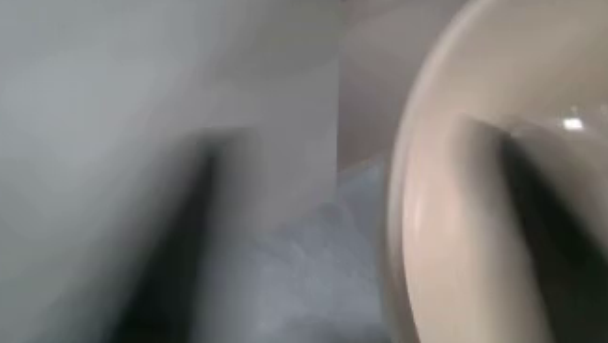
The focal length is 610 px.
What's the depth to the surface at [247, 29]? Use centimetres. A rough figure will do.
28 cm.
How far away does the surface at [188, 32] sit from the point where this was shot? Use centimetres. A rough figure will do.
26 cm.
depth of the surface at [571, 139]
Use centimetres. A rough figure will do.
20 cm.
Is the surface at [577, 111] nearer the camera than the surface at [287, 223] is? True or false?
True.
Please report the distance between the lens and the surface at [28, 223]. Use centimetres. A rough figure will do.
34 cm.
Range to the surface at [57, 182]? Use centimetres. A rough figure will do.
32 cm.
